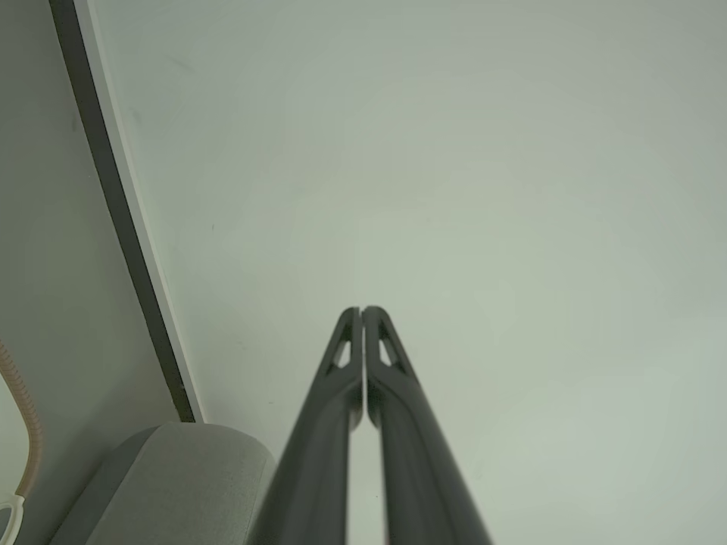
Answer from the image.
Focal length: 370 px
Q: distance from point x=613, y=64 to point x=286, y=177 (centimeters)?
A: ~56.6 centimeters
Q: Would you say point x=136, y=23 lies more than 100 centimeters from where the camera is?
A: no
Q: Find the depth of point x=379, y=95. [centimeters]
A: ~61.9 centimeters
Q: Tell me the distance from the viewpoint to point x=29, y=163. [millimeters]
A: ~524 millimeters
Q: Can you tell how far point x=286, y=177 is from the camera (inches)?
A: ~26.6 inches
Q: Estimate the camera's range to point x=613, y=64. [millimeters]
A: ~596 millimeters
